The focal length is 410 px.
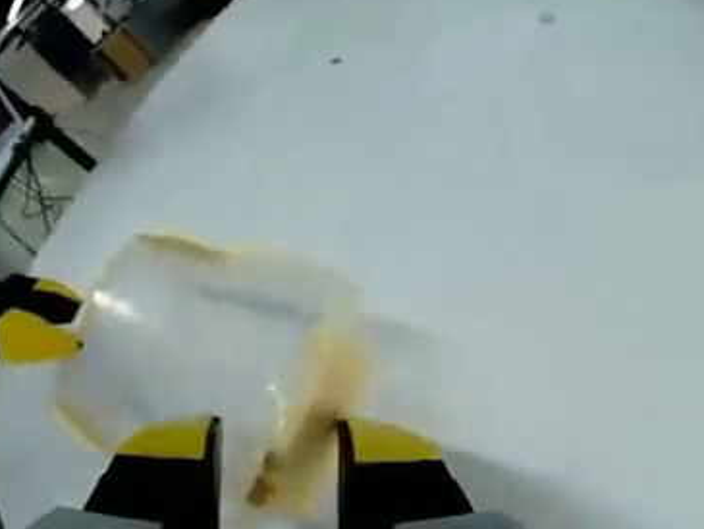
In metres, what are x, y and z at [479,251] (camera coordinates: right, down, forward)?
(0.065, -0.006, 0.201)

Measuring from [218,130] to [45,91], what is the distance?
5683mm

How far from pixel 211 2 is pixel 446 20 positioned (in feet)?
16.95

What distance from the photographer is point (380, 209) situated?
0.25 m

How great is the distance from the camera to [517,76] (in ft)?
0.82

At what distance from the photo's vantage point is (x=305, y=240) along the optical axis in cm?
26.3

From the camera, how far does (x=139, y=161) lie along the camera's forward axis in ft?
1.63

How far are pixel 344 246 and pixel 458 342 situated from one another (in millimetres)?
94

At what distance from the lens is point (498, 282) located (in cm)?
18.8

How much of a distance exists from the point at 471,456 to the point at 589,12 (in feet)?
1.07

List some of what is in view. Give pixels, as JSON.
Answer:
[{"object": "container", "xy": [199, 333]}]

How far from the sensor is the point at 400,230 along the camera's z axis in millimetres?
231

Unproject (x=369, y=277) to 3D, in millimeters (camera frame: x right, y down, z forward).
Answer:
(10, 7, 225)

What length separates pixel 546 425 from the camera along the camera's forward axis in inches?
5.70

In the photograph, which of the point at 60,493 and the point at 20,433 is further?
the point at 20,433

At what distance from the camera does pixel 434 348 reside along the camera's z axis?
0.611 ft

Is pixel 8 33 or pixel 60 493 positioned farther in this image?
pixel 8 33

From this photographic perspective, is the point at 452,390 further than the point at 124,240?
No
